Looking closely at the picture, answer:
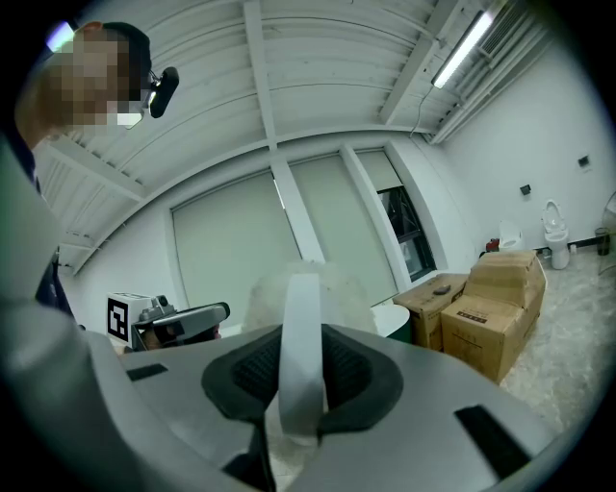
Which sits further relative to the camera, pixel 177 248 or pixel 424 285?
pixel 177 248

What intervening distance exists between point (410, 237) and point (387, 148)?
57.46 inches

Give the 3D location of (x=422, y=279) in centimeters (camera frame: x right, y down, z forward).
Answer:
(158.7, 41.2, 171.8)

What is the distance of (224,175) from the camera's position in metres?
1.532

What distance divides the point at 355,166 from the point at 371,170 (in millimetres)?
389

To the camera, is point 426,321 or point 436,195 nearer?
point 426,321

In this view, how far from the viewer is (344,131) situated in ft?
5.221

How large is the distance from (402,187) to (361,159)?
0.768 meters

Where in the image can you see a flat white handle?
(300, 347)

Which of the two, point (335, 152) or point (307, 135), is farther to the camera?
point (335, 152)

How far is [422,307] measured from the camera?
2.951ft

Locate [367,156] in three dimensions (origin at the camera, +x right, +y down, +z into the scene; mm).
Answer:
(893, -1427, 1907)

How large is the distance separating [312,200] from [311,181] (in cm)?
27.8

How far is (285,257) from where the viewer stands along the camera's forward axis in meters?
1.617

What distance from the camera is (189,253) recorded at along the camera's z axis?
153.9cm

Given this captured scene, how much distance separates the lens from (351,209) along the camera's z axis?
1.742 meters

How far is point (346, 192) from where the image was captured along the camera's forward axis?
1.770m

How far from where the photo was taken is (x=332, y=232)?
1684mm
